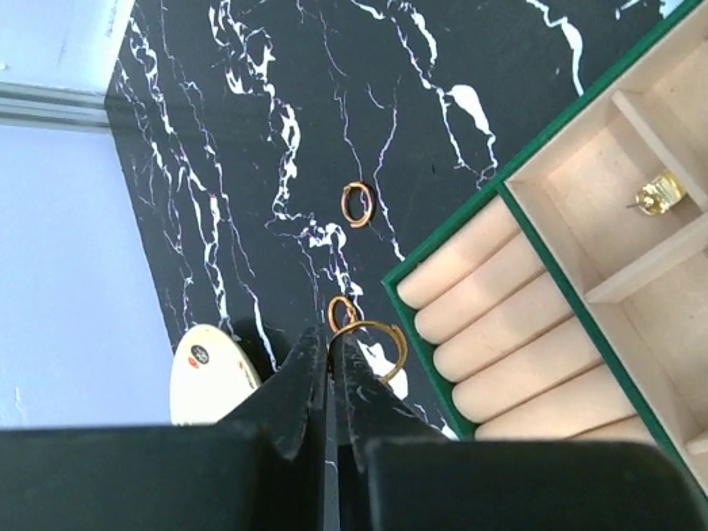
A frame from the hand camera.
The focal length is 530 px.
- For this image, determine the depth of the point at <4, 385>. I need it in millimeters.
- 406 millimeters.
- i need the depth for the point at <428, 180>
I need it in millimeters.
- 230 millimeters.
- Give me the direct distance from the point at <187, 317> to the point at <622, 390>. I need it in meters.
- About 0.351 meters, straight-line.
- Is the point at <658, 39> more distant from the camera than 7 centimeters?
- yes
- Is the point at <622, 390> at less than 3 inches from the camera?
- no
